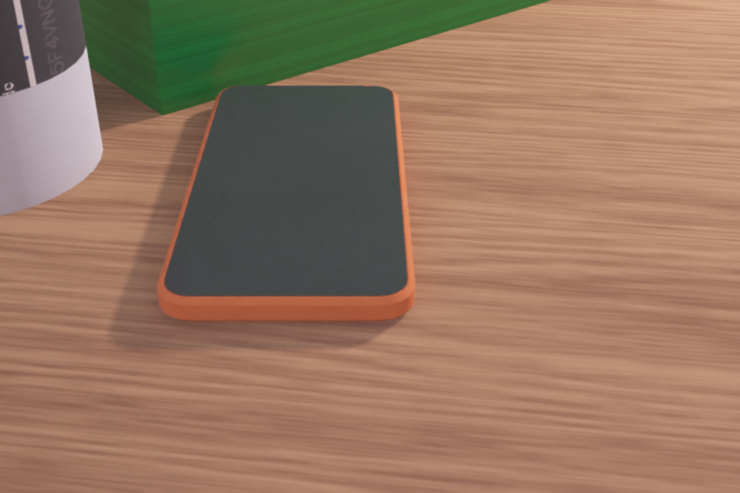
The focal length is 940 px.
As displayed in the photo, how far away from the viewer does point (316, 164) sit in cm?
31.9

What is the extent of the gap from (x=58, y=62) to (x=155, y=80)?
6.7 centimetres

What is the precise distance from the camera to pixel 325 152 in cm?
32.7

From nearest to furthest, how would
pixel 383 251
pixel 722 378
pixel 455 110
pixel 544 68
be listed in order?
1. pixel 722 378
2. pixel 383 251
3. pixel 455 110
4. pixel 544 68

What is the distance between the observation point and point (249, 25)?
379mm

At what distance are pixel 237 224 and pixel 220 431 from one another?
8.2cm

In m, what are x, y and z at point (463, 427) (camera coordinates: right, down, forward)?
(0.022, 0.043, 0.224)

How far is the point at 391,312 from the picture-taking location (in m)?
0.256

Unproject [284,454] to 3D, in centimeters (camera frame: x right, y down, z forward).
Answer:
(-2.0, 4.8, 21.6)

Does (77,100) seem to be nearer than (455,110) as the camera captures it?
Yes

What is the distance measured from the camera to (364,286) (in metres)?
0.259

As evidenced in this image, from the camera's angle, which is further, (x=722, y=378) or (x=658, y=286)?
(x=658, y=286)

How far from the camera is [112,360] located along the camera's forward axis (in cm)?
24.4

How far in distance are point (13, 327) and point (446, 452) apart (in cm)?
12.4

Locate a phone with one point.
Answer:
(294, 210)

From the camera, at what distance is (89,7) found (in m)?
0.390

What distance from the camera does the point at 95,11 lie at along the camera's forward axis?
1.270 feet
